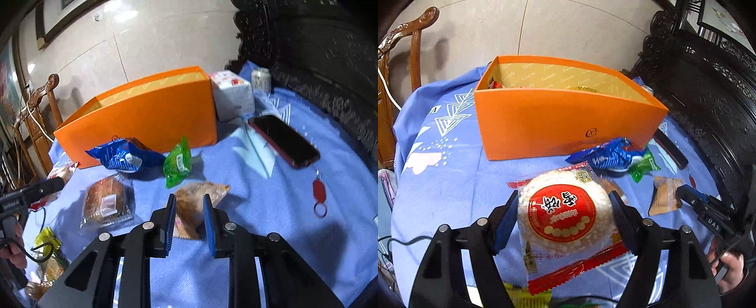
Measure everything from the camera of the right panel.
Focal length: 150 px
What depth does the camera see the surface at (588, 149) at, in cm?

roughly 23 cm

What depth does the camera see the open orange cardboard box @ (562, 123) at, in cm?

roughly 19 cm

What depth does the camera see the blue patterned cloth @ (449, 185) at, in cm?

roughly 16 cm

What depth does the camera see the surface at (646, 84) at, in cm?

roughly 52 cm

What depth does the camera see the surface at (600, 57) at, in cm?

roughly 48 cm

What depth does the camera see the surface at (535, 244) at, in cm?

roughly 8 cm

